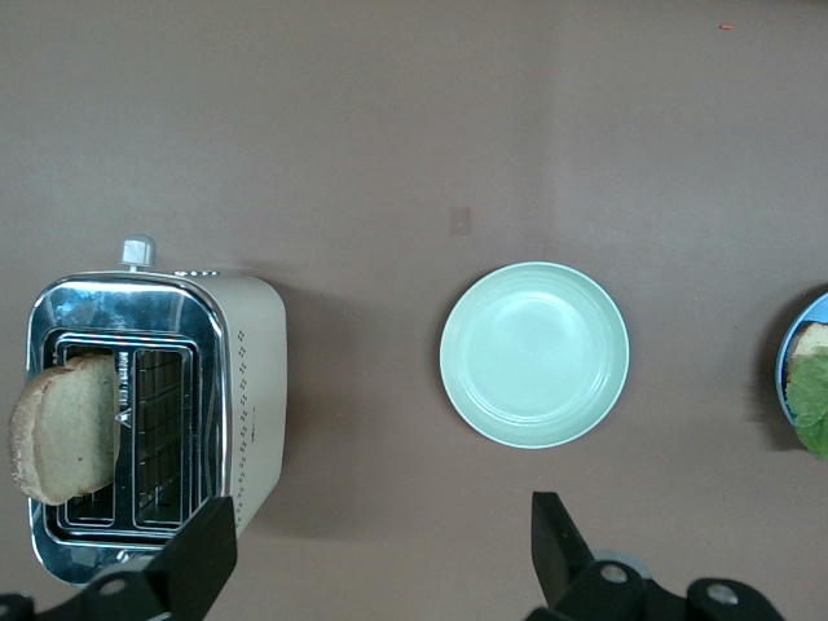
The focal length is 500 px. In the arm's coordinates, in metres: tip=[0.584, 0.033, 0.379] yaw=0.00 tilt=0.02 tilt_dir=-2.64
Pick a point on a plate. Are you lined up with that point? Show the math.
Plate: pixel (536, 343)
Spot straight below the gripper: (416, 337)
Offset right in the picture ≈ 0.129 m
Offset up in the picture ≈ -0.007 m
Picture right, in the arm's axes = (cos(yaw), sin(yaw)) = (cos(0.00), sin(0.00)) = (1.000, 0.000)
Picture up, in the arm's axes = (-sin(yaw), cos(yaw)) = (0.000, 1.000)
Move = offset right × picture right + offset up × picture up = 0.129 × (1.000, 0.000) + (-0.007) × (0.000, 1.000) = (0.129, -0.007) m
New position = tip + move = (0.584, 0.033) + (0.129, -0.007) = (0.713, 0.026) m
Length of the move = √(0.129² + (-0.007)²) = 0.129 m
Lined up (within 0.02 m)? 0.129 ≥ 0.02, so no
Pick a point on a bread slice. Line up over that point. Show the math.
Bread slice: pixel (65, 426)
Spot straight below the gripper: (416, 337)
Offset right in the picture ≈ -0.246 m
Offset up in the picture ≈ -0.030 m
Picture right, in the arm's axes = (cos(yaw), sin(yaw)) = (cos(0.00), sin(0.00)) = (1.000, 0.000)
Picture up, in the arm's axes = (-sin(yaw), cos(yaw)) = (0.000, 1.000)
Move = offset right × picture right + offset up × picture up = -0.246 × (1.000, 0.000) + (-0.030) × (0.000, 1.000) = (-0.246, -0.030) m
New position = tip + move = (0.584, 0.033) + (-0.246, -0.030) = (0.338, 0.003) m
Length of the move = √((-0.246)² + (-0.030)²) = 0.248 m
Lined up before moving (within 0.02 m)? 0.248 ≥ 0.02, so no
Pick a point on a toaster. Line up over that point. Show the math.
Toaster: pixel (194, 342)
Spot straight below the gripper: (416, 337)
Offset right in the picture ≈ -0.158 m
Offset up in the picture ≈ 0.026 m
Picture right, in the arm's axes = (cos(yaw), sin(yaw)) = (cos(0.00), sin(0.00)) = (1.000, 0.000)
Picture up, in the arm's axes = (-sin(yaw), cos(yaw)) = (0.000, 1.000)
Move = offset right × picture right + offset up × picture up = -0.158 × (1.000, 0.000) + 0.026 × (0.000, 1.000) = (-0.158, 0.026) m
New position = tip + move = (0.584, 0.033) + (-0.158, 0.026) = (0.426, 0.059) m
Length of the move = √((-0.158)² + 0.026²) = 0.160 m
Lined up before moving (within 0.02 m)? 0.160 ≥ 0.02, so no
